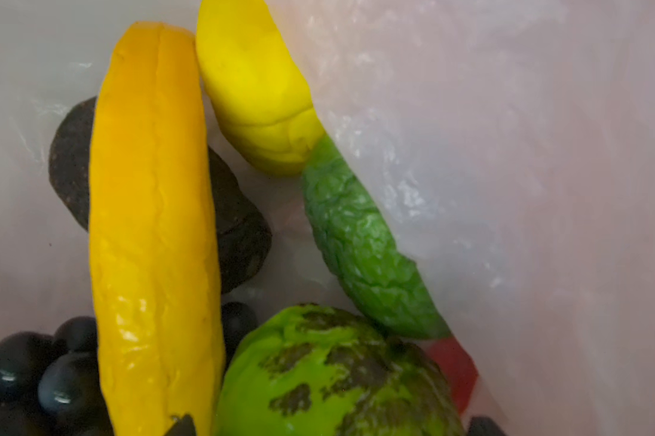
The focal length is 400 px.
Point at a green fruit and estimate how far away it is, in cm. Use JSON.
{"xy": [376, 274], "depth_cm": 10.8}
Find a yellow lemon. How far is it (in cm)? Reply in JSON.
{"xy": [253, 80], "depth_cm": 12.5}
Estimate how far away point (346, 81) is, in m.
0.094
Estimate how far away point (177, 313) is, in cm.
10.4
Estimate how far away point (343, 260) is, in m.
0.114
